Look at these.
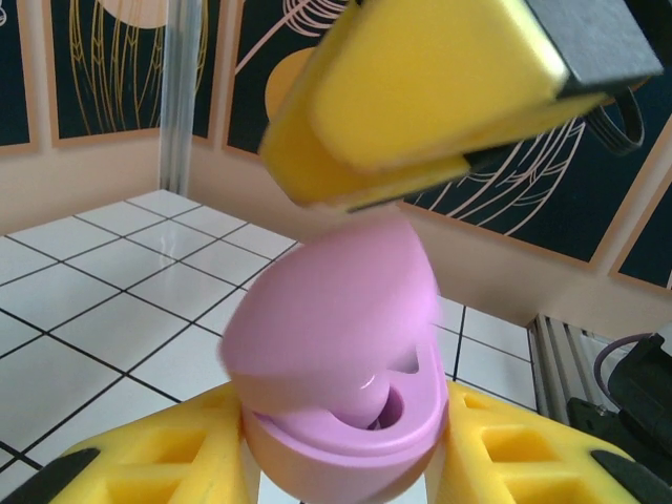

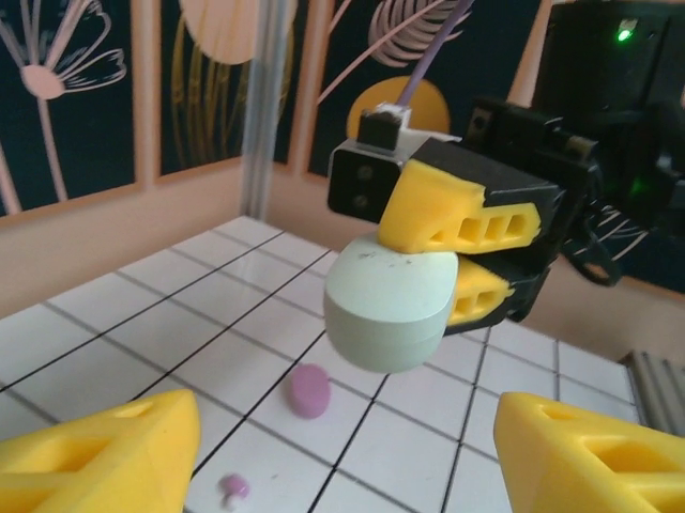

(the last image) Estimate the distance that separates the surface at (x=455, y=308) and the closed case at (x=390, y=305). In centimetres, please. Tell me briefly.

That's roughly 6.4 cm.

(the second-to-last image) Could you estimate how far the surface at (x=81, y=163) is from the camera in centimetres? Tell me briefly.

Its depth is about 63.5 cm.

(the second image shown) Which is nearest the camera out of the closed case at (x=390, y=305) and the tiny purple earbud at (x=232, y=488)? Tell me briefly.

The closed case is in front.

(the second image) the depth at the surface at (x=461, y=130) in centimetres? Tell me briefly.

It's 67.5 cm away.

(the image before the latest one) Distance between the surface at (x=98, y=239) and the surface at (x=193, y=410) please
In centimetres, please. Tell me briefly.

approx 59.9 cm

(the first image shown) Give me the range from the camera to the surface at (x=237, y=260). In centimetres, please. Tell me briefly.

Somewhere near 62.6 cm.

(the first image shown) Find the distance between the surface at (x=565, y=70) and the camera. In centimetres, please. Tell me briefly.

The depth is 6.3 cm.

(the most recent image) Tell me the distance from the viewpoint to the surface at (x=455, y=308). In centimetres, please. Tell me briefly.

17.9 cm or so.

